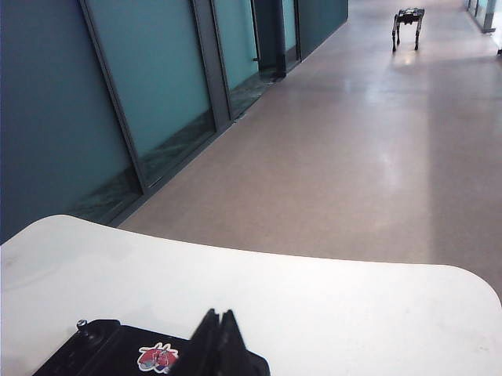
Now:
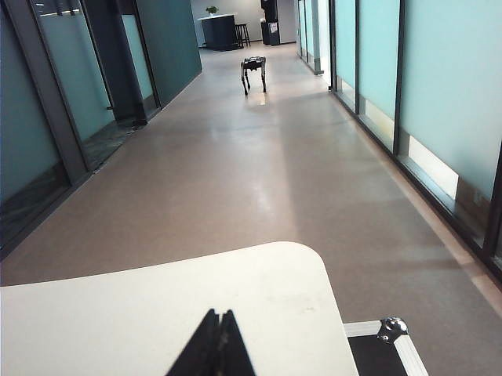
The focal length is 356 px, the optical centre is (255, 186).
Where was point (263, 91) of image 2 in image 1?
[415, 48]
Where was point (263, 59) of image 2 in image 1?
[422, 11]
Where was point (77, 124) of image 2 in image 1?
[226, 74]
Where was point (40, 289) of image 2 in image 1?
[236, 257]
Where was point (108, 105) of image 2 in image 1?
[255, 56]
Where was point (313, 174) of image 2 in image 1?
[460, 156]
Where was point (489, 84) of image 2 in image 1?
out of view
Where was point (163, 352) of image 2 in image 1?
[344, 347]
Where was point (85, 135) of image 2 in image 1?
[231, 84]
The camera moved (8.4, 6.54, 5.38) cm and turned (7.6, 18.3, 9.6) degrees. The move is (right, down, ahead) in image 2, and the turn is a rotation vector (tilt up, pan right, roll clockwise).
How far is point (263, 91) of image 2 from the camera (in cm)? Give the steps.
Match in image 1: (415, 48)
Lens distortion: small
With the camera's turn undone = (415, 48) rotated by (-7.6, -18.3, -9.6) degrees = (270, 95)
Shift in x = 270 - 263 = 7 px, too small to triangulate
Depth by eye ~ 499.0 cm
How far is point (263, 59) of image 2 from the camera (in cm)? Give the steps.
Match in image 1: (422, 11)
Lens distortion: small
With the camera's turn undone = (422, 11) rotated by (-7.6, -18.3, -9.6) degrees = (270, 64)
Shift in x = 270 - 263 = 7 px, too small to triangulate
Depth by eye ~ 509.0 cm
